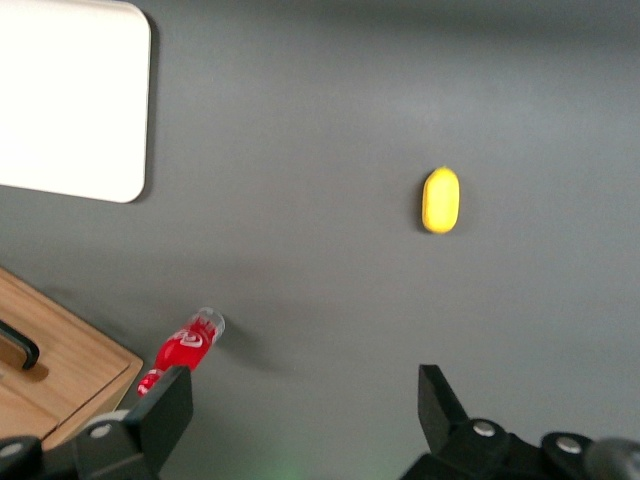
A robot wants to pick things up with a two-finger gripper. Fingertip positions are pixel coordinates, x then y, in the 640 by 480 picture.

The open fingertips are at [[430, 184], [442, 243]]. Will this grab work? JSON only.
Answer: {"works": false, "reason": "finger_hits_object"}

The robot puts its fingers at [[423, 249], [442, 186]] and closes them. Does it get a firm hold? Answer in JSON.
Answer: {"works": false, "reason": "finger_hits_object"}

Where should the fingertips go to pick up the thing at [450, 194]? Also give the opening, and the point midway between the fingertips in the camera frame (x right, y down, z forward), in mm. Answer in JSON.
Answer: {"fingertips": [[413, 200], [461, 199]], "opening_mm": 65, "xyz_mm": [153, -55, 523]}

